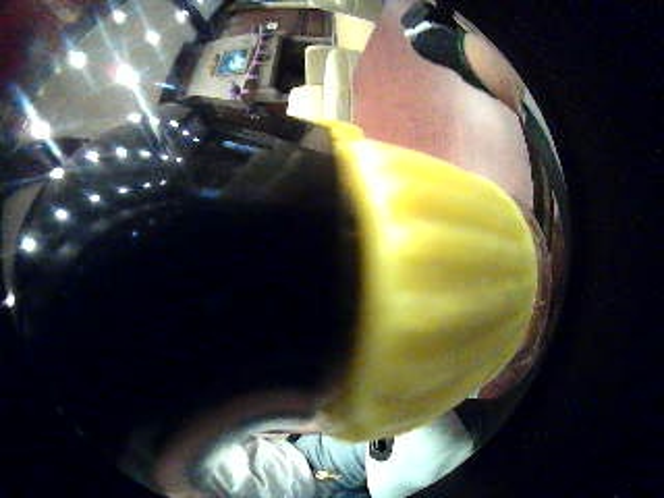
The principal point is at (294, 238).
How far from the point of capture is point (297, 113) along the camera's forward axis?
4.659ft

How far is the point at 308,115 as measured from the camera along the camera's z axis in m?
1.38

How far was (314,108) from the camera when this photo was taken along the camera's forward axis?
1.35 meters

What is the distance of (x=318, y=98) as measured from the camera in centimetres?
130.8

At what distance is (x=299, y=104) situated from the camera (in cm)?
139.7

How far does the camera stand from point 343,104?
92.8 centimetres
